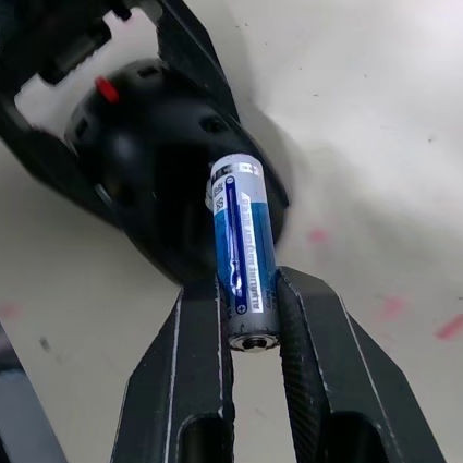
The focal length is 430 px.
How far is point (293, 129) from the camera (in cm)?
18.4
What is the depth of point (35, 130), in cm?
16.3
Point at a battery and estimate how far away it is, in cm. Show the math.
Location: (245, 262)
Edges: (217, 255), (273, 250)
Size in pixels = √((273 - 217)² + (255 - 250)²) = 56 px
Actual size ≈ 1.3 cm
Distance = focal length · actual size / size in pixels = 430 · 1.3 / 56 = 10.0 cm
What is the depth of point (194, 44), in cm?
16.3
